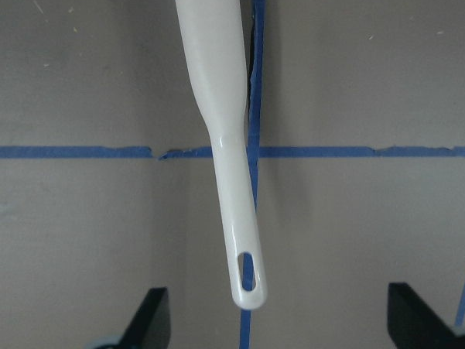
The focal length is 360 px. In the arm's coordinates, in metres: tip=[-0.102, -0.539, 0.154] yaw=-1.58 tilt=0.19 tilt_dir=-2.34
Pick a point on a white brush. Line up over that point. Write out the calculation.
White brush: at (220, 117)
Spot straight below the gripper: (251, 225)
Error right in the picture ≈ -0.016 m
Error up in the picture ≈ 0.070 m
Picture right, in the arm's axes = (cos(yaw), sin(yaw)) = (cos(-1.58), sin(-1.58)) = (-0.009, -1.000)
Picture up, in the arm's axes = (-sin(yaw), cos(yaw)) = (1.000, -0.009)
Move = error right × picture right + error up × picture up = -0.016 × (-0.009, -1.000) + 0.070 × (1.000, -0.009) = (0.070, 0.015) m
Target = tip + move = (-0.102, -0.539) + (0.070, 0.015) = (-0.032, -0.524) m
Length of the move = √(0.070² + 0.015²) = 0.072 m
Lined up to begin with (within 0.02 m)? 0.072 ≥ 0.02, so no
